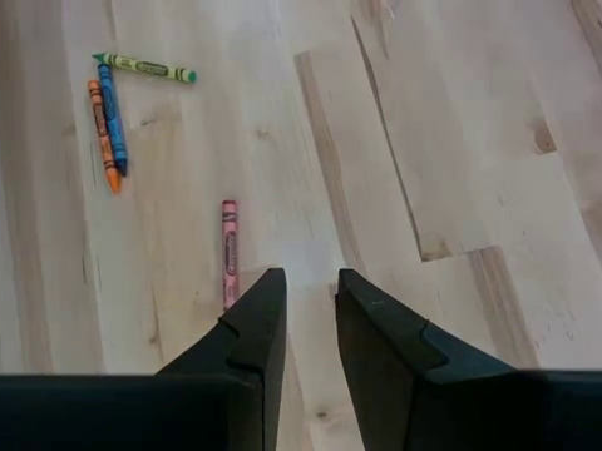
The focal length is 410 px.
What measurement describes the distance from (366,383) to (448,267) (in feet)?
0.561

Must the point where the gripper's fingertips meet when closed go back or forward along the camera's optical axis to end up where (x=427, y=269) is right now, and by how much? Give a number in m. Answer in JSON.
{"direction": "forward", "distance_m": 0.131}

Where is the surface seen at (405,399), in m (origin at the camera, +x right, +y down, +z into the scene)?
(0.017, 0.028, 0.066)

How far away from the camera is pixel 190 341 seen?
0.869 feet

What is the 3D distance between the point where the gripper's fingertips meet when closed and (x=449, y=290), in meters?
0.151

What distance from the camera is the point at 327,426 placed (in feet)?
0.789

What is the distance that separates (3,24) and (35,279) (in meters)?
0.228

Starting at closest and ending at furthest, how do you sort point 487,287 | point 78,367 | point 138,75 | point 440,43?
point 487,287 → point 440,43 → point 78,367 → point 138,75

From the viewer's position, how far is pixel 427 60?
0.843 feet

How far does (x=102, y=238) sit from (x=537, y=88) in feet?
0.979

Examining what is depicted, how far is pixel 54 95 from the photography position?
1.034 ft

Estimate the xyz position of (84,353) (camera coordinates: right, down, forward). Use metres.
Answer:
(-0.153, 0.091, 0.279)

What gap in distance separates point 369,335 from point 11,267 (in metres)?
0.324

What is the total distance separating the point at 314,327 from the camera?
25.0cm

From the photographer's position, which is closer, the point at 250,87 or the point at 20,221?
the point at 250,87

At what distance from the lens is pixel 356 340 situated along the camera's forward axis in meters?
0.088

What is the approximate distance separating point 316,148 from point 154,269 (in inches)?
5.40

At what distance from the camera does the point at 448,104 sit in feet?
0.823

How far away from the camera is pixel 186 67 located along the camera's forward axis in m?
0.293

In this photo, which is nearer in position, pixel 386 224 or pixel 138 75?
pixel 386 224

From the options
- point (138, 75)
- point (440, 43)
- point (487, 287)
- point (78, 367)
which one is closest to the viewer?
point (487, 287)

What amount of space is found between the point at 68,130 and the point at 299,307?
22.5cm

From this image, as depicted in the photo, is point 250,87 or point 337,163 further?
point 250,87

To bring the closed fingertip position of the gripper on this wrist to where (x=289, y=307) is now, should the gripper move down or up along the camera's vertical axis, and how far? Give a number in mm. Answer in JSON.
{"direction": "down", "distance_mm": 33}

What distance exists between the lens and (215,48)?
11.42 inches

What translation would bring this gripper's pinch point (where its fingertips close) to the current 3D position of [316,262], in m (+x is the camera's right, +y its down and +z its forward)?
(0.005, 0.005, 0.145)

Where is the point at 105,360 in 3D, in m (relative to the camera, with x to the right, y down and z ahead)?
(-0.135, 0.093, 0.275)
